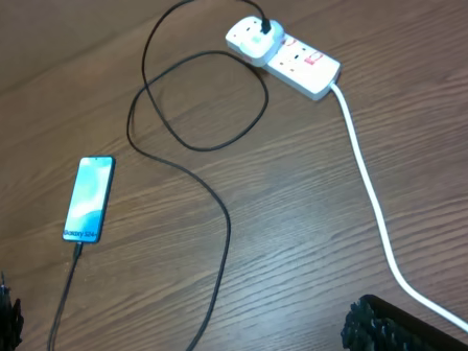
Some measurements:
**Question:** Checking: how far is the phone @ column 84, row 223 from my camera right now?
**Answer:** about 59 centimeters

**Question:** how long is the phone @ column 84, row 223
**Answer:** about 16 centimeters

